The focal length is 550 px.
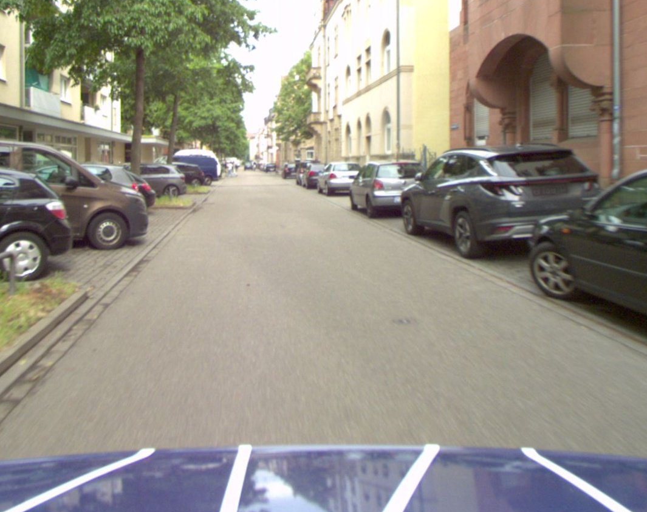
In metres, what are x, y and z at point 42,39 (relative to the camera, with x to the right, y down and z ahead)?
(-8.96, -6.78, 15.70)

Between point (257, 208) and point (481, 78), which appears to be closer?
point (481, 78)

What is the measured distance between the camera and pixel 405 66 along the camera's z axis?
23.0 metres

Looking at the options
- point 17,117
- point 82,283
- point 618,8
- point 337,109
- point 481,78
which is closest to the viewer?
point 82,283

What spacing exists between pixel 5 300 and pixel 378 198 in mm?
9517

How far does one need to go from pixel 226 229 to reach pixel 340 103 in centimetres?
2616

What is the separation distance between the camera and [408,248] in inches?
404

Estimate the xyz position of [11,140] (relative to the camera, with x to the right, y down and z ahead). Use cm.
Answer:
(-1293, -463, 2077)

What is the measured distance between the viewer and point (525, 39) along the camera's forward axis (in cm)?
1171

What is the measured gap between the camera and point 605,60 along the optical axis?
10099mm

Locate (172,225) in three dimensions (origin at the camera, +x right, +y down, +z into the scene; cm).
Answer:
(-395, -77, 1379)

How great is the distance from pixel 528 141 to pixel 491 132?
161 centimetres

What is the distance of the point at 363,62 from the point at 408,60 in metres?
7.65

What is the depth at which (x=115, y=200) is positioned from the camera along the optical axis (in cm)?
917

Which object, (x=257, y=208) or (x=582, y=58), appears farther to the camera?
(x=257, y=208)

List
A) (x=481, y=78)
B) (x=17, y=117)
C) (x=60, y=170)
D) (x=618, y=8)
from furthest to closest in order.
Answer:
(x=17, y=117) > (x=481, y=78) > (x=618, y=8) > (x=60, y=170)

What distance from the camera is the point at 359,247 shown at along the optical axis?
10.4 m

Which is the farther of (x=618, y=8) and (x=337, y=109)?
(x=337, y=109)

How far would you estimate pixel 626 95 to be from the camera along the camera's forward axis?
10.1 meters

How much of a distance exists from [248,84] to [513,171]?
23185 mm

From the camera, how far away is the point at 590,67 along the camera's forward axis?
397 inches

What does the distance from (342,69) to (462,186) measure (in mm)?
29393

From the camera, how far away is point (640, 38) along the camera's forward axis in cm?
960
